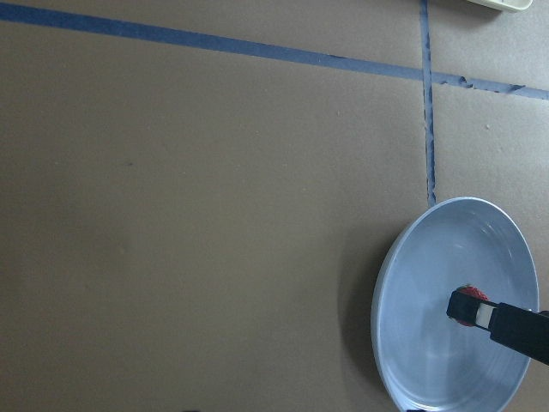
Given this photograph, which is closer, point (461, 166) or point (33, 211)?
point (33, 211)

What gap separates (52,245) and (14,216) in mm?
25

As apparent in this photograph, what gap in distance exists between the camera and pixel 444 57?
1.210 feet

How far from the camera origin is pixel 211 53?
0.270 meters

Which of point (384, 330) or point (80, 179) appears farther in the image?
point (384, 330)

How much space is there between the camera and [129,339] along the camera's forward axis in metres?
0.243

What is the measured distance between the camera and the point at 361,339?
12.59 inches

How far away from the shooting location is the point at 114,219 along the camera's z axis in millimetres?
241

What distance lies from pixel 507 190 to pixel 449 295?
13.3cm

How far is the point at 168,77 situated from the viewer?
25.7cm

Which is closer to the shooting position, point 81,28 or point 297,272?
point 81,28

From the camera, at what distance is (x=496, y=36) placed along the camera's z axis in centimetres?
40.2

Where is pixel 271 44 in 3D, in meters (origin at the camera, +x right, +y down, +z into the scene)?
(-0.002, -0.120, 0.291)

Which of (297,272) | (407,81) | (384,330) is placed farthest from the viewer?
(407,81)

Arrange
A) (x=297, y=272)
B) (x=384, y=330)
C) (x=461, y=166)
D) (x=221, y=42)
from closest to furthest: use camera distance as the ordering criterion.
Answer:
(x=221, y=42), (x=297, y=272), (x=384, y=330), (x=461, y=166)

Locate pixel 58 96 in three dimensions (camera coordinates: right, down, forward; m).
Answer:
(-0.124, -0.064, 0.229)

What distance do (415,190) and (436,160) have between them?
0.038 meters

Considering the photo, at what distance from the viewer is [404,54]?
1.138 ft

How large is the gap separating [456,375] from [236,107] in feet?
0.989

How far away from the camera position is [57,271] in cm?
22.7

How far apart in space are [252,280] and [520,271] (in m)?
0.273

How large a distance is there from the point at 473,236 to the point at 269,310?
21.3 cm

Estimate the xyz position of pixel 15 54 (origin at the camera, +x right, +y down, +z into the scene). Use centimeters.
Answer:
(-14.4, -8.5, 22.0)
